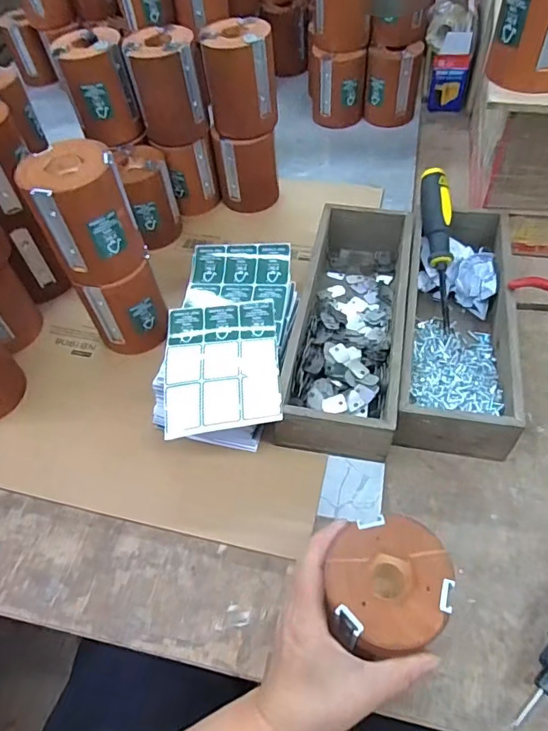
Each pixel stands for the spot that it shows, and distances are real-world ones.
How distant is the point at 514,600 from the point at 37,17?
1.077m

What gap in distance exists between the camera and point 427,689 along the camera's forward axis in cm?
34.7

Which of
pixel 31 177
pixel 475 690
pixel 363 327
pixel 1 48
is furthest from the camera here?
pixel 1 48

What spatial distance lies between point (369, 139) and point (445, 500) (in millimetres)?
621

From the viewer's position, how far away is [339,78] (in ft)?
2.380

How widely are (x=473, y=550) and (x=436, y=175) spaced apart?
0.390 m

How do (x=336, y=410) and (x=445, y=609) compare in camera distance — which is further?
(x=336, y=410)

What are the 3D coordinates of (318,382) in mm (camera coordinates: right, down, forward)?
(40, 16, 447)

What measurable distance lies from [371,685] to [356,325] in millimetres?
324

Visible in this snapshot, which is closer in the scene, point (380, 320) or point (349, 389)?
point (349, 389)

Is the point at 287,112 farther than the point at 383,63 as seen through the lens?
Yes

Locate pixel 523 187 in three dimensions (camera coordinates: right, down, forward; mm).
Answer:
(269, -192, 533)

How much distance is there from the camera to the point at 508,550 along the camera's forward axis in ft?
1.308

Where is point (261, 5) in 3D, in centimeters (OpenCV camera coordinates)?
(-2.1, -61.0, 83.6)

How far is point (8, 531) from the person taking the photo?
44.1 centimetres

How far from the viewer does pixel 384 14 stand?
27.25 inches

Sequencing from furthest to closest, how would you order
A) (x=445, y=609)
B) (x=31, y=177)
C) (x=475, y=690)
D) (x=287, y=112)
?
1. (x=287, y=112)
2. (x=31, y=177)
3. (x=475, y=690)
4. (x=445, y=609)

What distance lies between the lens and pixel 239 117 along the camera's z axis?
0.577 metres

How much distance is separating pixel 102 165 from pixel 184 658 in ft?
1.298

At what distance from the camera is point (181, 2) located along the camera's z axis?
2.467 ft

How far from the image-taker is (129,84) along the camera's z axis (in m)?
0.581

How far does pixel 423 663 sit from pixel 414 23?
30.77 inches

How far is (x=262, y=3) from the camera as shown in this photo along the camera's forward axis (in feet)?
2.757
